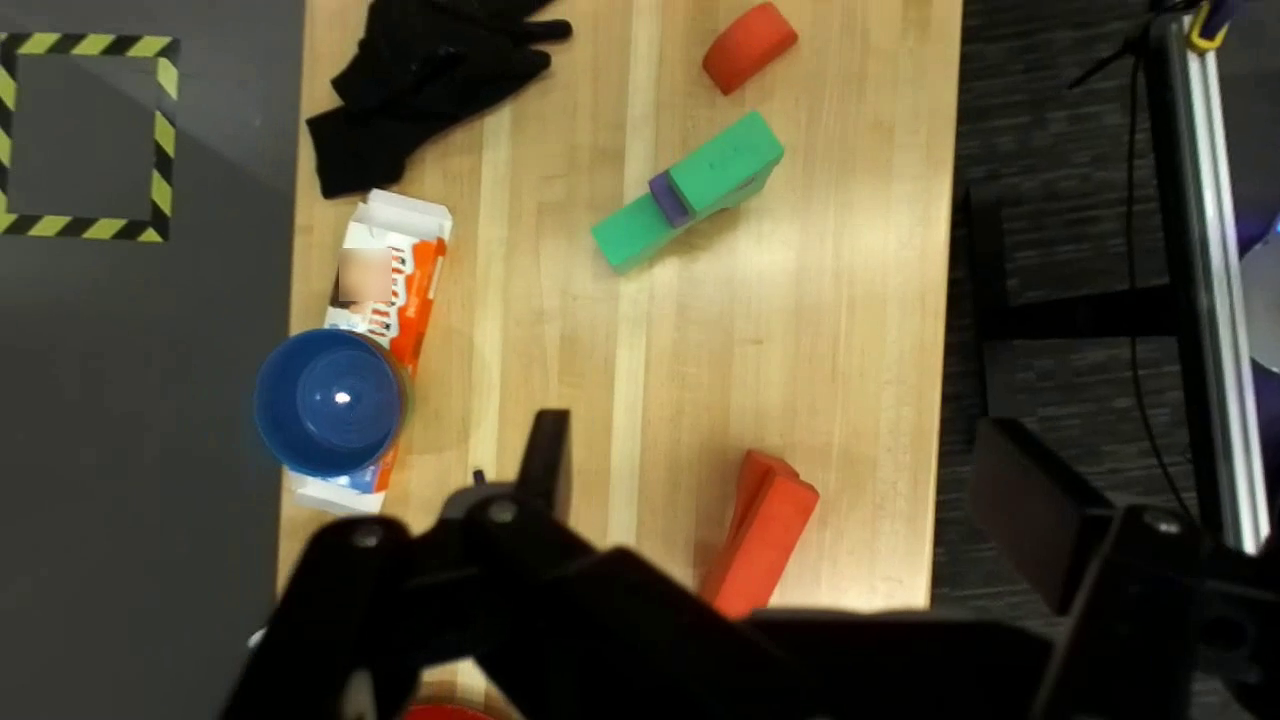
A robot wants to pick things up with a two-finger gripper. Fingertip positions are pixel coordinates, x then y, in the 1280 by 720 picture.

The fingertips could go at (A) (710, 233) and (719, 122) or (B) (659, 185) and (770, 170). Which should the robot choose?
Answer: A

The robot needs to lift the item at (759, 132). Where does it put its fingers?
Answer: [[706, 232], [741, 111]]

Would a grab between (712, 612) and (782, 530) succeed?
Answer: No

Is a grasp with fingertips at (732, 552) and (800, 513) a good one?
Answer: No

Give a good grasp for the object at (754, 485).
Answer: [[728, 520], [804, 545]]

